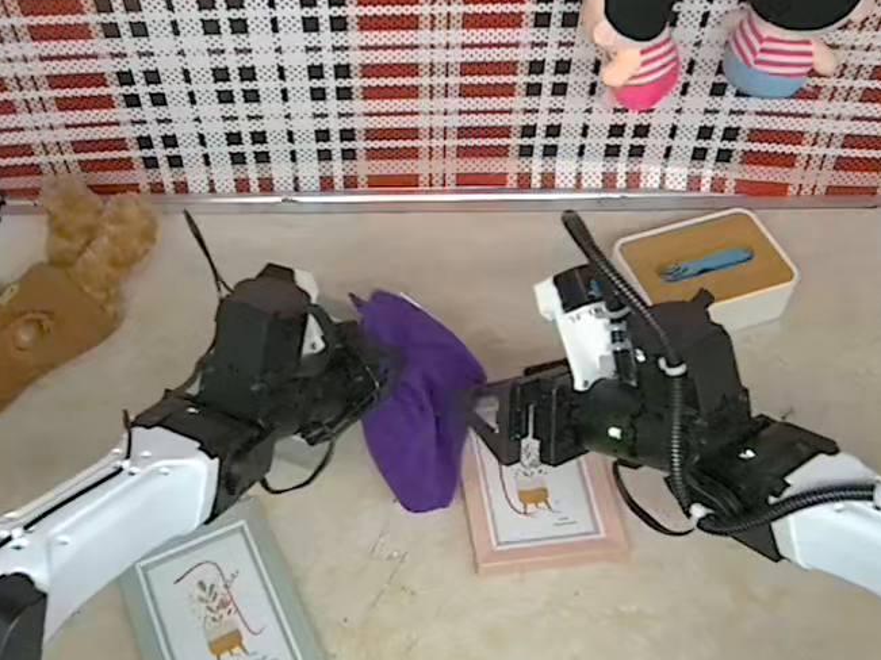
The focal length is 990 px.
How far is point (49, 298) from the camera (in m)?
1.063
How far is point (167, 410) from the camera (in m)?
0.671
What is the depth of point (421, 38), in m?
1.112
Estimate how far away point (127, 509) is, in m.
0.558
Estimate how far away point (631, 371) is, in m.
0.680
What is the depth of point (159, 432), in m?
0.641
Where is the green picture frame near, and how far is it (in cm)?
(223, 648), 87.4 cm
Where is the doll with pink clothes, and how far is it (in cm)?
(632, 3), 99.3 cm
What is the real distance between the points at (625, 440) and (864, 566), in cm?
19.0
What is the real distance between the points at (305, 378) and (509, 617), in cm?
31.9
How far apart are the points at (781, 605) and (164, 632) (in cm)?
56.0
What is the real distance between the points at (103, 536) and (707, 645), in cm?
59.5
